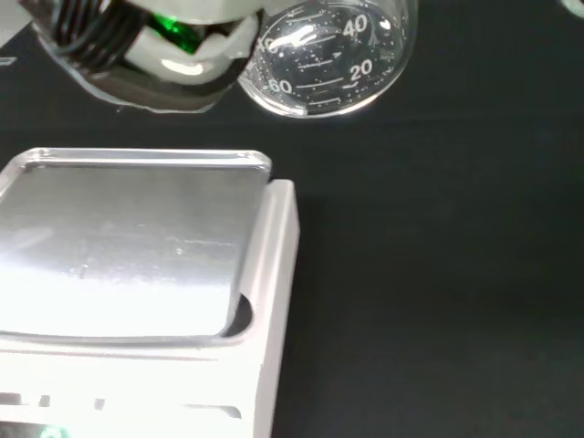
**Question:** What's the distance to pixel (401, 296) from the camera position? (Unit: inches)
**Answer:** Approximately 14.8 inches.

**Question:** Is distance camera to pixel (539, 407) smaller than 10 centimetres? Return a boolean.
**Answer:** False

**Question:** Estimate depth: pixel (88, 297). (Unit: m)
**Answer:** Approximately 0.299 metres.

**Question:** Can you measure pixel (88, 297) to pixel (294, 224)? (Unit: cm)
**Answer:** Approximately 15.1 centimetres.

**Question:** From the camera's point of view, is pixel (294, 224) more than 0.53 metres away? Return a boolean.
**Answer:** False

